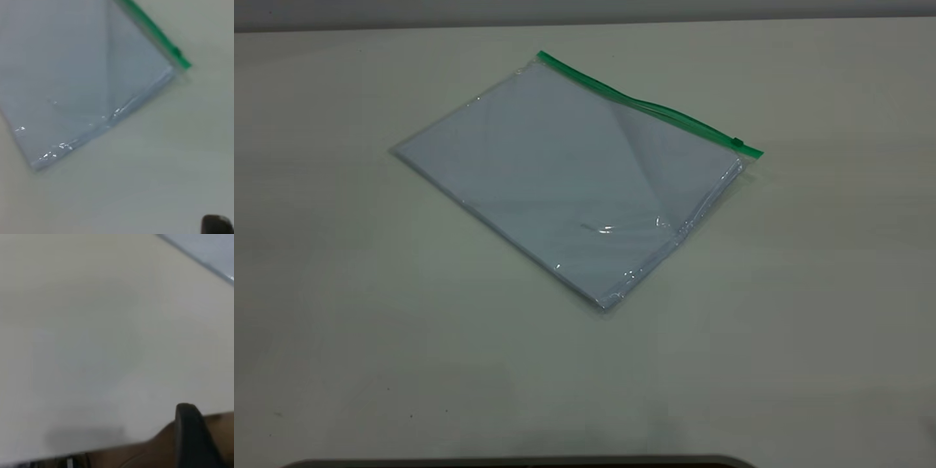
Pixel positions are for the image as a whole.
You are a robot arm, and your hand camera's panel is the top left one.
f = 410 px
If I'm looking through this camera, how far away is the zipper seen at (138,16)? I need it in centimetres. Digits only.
58.5
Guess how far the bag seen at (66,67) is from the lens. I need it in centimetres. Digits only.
56.7
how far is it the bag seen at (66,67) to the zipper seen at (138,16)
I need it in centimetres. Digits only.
12.4
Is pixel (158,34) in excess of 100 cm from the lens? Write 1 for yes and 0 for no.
0
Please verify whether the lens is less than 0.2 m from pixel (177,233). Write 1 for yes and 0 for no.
0
